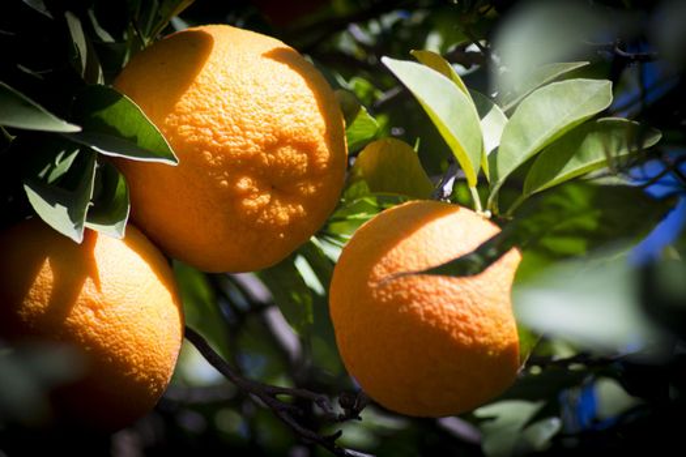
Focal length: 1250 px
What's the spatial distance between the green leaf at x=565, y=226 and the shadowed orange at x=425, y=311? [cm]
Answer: They're about 7.4 cm apart.
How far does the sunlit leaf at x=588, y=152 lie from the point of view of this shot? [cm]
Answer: Its depth is about 44.8 cm.
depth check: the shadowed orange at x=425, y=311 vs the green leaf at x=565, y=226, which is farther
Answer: It would be the shadowed orange.
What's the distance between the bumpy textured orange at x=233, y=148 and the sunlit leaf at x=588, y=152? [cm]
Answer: Somewhere around 12.7 cm.
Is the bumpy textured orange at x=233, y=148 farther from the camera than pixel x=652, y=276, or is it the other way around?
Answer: The bumpy textured orange at x=233, y=148, it's more distant.
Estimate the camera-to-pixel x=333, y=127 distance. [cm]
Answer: Roughly 45.8 cm from the viewpoint.
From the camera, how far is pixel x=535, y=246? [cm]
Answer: Roughly 35.0 cm from the viewpoint.
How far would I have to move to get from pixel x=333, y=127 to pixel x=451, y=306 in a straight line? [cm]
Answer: The distance is about 9.0 cm.
